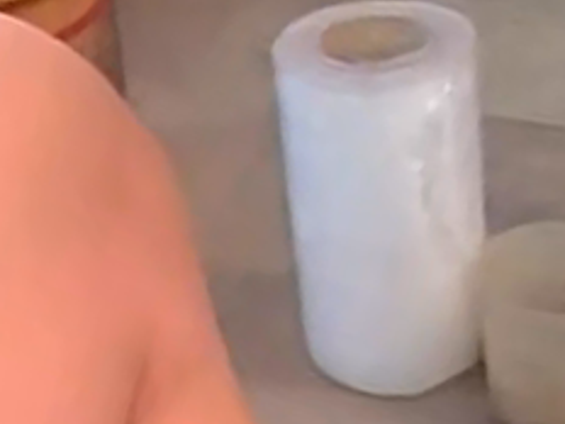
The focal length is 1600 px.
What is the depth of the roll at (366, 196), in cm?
113.4
